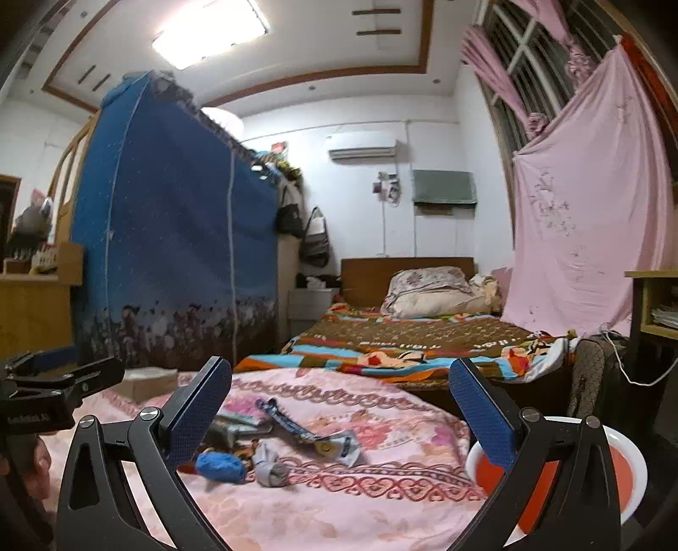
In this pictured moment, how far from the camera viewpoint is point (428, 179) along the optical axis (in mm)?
2594

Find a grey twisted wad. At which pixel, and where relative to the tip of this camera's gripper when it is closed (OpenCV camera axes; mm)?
(271, 466), offset (-54, 114, 41)

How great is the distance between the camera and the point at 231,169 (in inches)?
54.89

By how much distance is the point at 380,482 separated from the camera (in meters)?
0.167

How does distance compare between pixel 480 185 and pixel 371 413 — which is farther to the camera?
pixel 480 185

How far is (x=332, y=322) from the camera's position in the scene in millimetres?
1870

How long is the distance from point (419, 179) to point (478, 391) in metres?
2.924

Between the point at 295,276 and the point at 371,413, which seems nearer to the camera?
the point at 371,413

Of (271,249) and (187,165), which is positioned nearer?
(187,165)

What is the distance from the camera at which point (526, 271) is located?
142.2 centimetres

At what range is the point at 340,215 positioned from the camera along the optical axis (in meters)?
2.856

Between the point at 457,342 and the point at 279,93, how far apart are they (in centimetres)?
349.8

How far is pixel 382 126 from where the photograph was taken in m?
2.757

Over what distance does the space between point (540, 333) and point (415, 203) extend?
6.643 feet

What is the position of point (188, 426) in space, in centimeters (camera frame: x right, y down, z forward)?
(-5.0, 4.8, 6.8)

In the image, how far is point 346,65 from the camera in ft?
7.739

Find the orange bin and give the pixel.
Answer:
(627, 471)

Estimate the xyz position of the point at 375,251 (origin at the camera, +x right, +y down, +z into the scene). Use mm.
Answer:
(422, -333, 2784)

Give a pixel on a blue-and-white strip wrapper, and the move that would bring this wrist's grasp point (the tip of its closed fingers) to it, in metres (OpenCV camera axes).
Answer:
(288, 424), offset (-0.055, 0.121, 0.129)

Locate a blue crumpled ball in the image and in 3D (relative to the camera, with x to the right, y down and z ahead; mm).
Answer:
(220, 466), at (-98, 156, 165)

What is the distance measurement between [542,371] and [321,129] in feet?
10.883
